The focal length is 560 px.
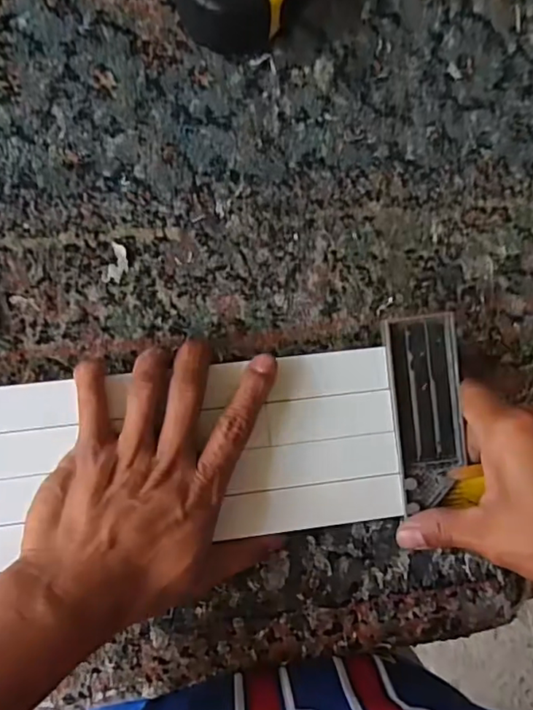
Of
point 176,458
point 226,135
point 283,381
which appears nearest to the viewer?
point 176,458

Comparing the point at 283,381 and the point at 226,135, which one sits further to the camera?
the point at 226,135

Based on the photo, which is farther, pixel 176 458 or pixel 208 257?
pixel 208 257

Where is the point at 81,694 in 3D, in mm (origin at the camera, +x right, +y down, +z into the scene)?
(-110, 202, 306)

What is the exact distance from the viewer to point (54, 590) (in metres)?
0.244

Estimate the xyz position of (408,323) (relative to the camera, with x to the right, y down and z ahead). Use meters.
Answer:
(0.082, -0.017, 0.331)

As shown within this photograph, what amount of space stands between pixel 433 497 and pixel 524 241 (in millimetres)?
179

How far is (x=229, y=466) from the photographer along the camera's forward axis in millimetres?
291

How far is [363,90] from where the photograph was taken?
0.373m

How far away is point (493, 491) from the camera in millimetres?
278

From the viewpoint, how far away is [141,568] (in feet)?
0.857

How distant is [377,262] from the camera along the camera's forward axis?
0.362 metres

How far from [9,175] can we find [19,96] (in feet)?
0.152

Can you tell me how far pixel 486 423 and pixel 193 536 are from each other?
0.159 m

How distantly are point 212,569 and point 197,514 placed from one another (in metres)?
0.038

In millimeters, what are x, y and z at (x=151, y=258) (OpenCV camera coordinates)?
(-70, -56, 343)

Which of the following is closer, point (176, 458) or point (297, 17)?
point (176, 458)

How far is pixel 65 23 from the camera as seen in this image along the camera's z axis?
35.1 cm

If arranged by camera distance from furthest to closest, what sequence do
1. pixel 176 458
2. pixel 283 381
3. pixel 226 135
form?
pixel 226 135 > pixel 283 381 > pixel 176 458

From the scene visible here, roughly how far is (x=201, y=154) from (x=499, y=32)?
20.9cm

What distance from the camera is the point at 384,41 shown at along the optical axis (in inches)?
14.89

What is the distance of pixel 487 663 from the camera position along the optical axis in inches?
49.75

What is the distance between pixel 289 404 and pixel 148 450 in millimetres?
87
